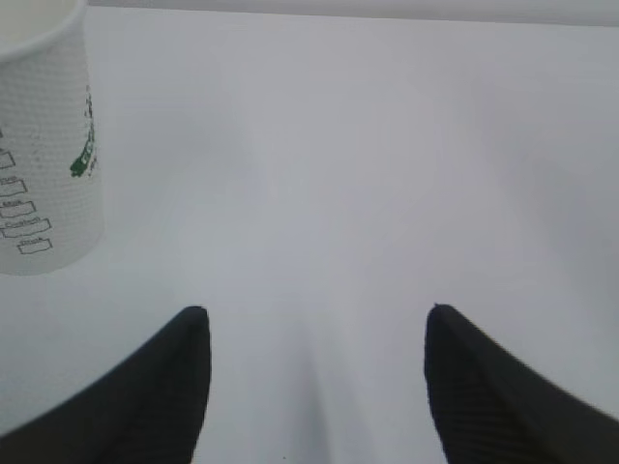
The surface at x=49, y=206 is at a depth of 19.2 cm.
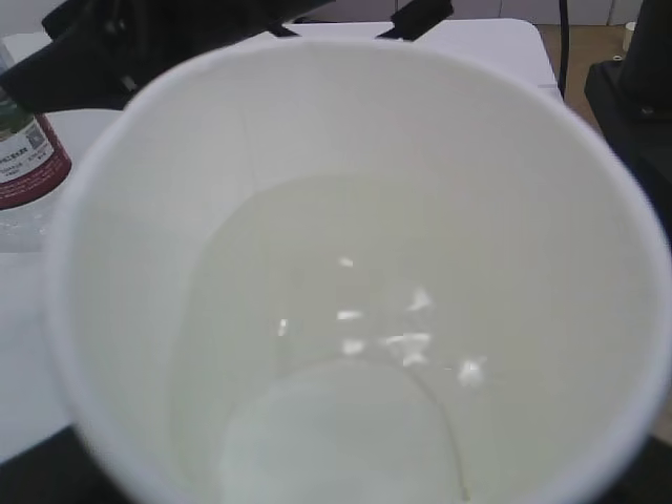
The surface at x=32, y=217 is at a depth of 33.8 cm.
